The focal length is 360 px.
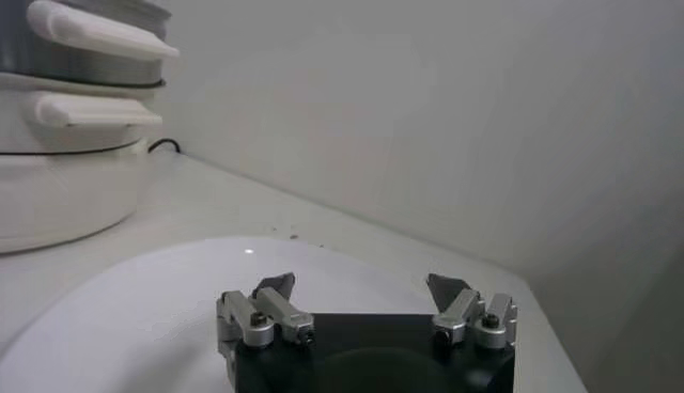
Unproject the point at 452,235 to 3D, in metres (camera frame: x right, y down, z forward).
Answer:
(0.175, 0.057, 0.581)

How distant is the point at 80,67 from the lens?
0.869 ft

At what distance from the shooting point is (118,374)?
0.20 meters

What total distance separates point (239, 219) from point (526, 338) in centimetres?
37.1

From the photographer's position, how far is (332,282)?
364 mm

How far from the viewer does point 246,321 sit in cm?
14.5

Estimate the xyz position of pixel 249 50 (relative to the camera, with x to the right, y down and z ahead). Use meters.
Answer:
(-0.159, -0.247, 0.582)

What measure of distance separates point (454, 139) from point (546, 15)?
0.654 feet

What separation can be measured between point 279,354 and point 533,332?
14.75 inches

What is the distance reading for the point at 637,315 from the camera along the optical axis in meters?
0.55

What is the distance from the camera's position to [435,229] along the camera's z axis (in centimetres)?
58.4

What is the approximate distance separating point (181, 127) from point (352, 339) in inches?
24.07

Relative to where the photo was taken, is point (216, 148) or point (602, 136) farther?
point (216, 148)

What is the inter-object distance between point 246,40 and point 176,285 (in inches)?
17.64

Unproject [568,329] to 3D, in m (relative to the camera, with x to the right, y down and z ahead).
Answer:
(0.366, 0.212, 0.579)

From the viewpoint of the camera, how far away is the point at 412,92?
1.766 feet

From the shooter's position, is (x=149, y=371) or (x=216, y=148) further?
(x=216, y=148)

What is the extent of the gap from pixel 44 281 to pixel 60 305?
7.9 centimetres

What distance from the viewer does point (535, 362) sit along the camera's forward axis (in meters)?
0.35

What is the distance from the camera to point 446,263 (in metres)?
0.52

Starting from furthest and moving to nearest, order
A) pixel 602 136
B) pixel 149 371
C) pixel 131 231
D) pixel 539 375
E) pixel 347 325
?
pixel 602 136, pixel 131 231, pixel 539 375, pixel 149 371, pixel 347 325

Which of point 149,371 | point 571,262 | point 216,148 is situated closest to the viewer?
point 149,371
